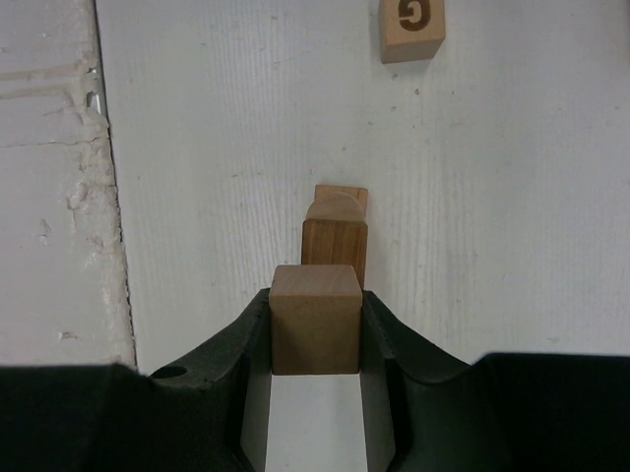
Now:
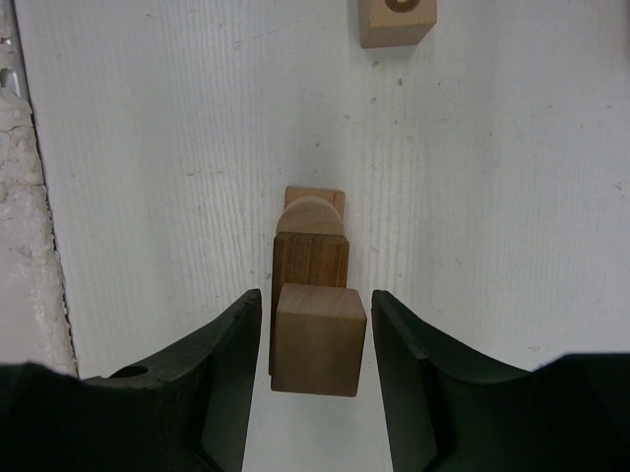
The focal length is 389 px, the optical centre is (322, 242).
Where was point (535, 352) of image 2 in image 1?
[555, 343]
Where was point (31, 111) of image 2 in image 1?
[108, 125]
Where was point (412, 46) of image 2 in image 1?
[428, 60]
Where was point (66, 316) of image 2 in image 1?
[127, 298]
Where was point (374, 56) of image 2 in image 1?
[393, 70]
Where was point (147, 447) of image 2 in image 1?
on the gripper
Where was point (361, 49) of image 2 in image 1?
[382, 64]
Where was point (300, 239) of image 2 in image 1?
[325, 223]
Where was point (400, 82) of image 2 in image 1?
[417, 91]
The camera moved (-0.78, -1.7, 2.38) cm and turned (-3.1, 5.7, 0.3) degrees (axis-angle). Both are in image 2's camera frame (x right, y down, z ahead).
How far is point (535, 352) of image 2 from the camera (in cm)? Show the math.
Same point in image 1: (555, 343)
Lens distortion: small
With the camera's turn undone = (555, 343) rotated by (3.1, -5.7, -0.3) degrees = (503, 315)
Shift in y = 315 - 352 = -37 px
Pixels from centre = 315 - 242 = 73 px
Depth = (focal length * move down - pixels from centre * move ahead) / shift = (389 * (-1.7) - 73 * 2.38) / (-37) = (-661.3 - 173.74) / (-37) = -835.04 / (-37) = 22.6 cm
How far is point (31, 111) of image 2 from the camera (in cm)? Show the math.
Same point in image 1: (108, 125)
Lens distortion: small
With the camera's turn undone = (108, 125) rotated by (3.1, -5.7, -0.3) degrees = (49, 95)
Shift in x = 49 - 31 = 18 px
Pixels from centre = 49 - 322 = -273 px
Depth = (focal length * move right - pixels from centre * move ahead) / shift = (389 * (-0.78) - (-273) * 2.38) / 18 = (-303.42 - (-649.74)) / 18 = 346.32 / 18 = 19.2 cm
